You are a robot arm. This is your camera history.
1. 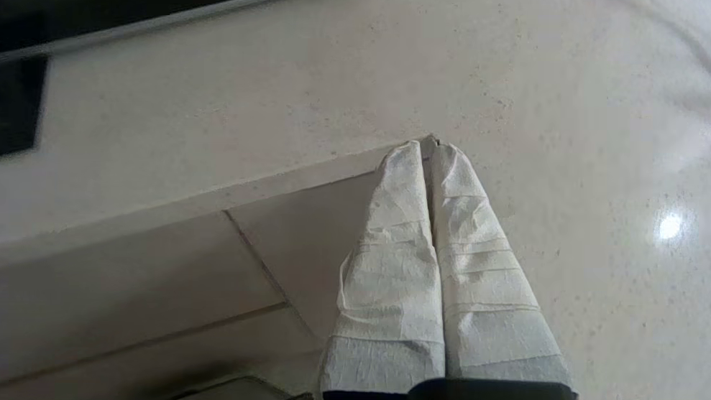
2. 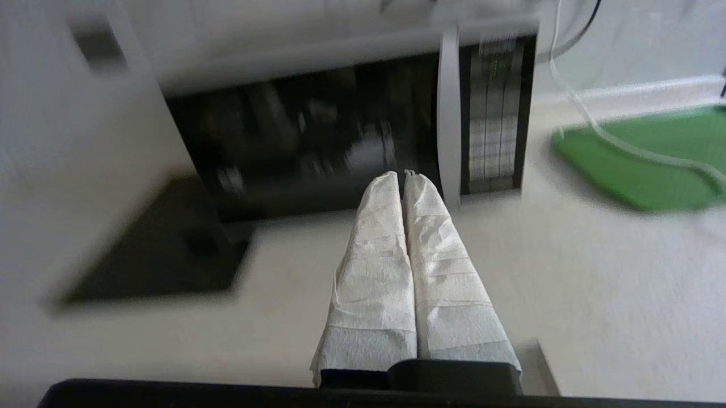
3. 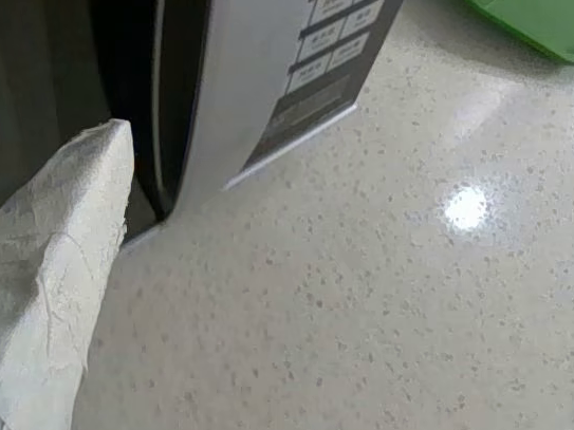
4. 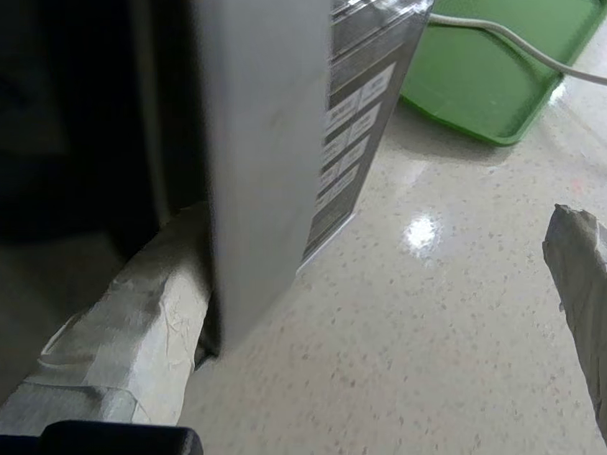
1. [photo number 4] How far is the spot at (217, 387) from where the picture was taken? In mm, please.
238 millimetres
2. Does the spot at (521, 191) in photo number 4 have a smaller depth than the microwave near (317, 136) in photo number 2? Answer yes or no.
yes
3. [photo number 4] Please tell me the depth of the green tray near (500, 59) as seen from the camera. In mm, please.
423 millimetres
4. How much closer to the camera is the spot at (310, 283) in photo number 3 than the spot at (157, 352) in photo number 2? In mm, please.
115 millimetres
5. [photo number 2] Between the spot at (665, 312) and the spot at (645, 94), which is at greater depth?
the spot at (645, 94)
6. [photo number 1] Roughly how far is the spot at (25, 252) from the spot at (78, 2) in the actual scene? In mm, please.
264 millimetres
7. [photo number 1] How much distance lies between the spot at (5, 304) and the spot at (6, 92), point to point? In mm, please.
232 millimetres
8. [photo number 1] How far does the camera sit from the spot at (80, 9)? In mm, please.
496 millimetres
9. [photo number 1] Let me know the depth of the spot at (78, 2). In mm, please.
490 millimetres
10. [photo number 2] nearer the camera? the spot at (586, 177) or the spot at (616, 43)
the spot at (586, 177)
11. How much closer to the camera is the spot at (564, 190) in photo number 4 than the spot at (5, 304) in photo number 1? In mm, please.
174 millimetres
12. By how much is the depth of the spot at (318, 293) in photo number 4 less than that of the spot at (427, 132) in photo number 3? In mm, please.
93 millimetres
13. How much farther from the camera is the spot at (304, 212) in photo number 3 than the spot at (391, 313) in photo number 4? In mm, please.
56 millimetres
